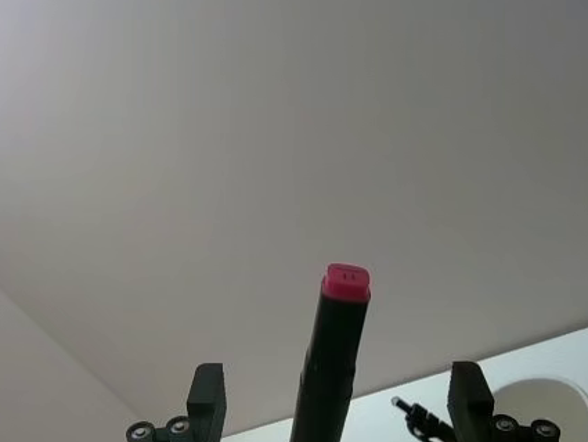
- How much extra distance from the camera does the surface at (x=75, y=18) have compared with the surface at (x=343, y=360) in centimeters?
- ~36.9 centimeters.
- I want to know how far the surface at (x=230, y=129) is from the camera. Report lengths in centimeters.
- ~52.1 centimeters.
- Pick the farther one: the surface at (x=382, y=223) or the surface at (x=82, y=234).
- The surface at (x=82, y=234).
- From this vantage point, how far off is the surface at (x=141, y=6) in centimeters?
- ~48.7 centimeters.
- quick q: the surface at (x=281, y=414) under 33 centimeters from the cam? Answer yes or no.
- No.
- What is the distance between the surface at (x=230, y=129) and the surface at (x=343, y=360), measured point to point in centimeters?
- ~39.2 centimeters.
